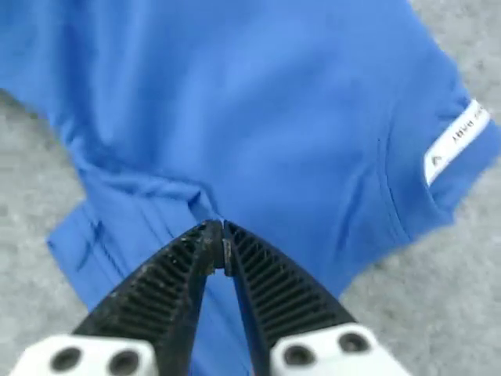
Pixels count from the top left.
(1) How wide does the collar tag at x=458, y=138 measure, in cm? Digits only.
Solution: 1.4
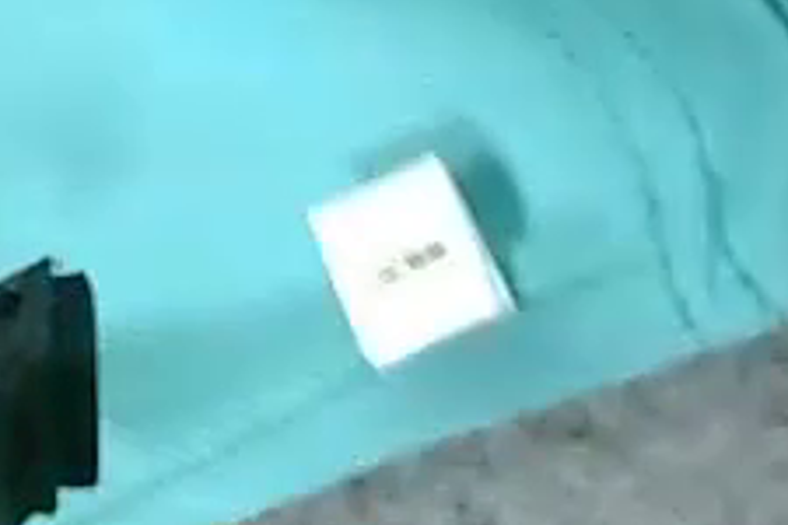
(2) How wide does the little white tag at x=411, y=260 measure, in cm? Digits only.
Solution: 1.7
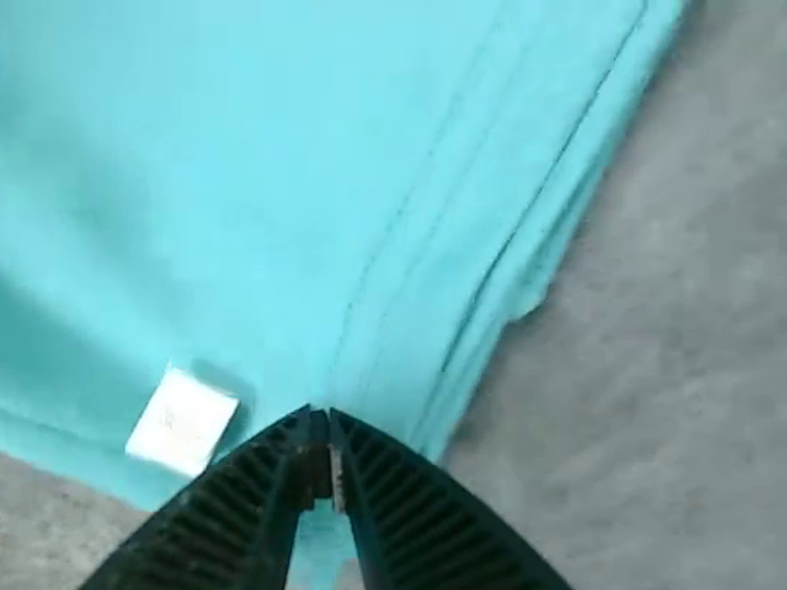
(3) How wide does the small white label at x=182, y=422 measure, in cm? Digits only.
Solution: 1.8
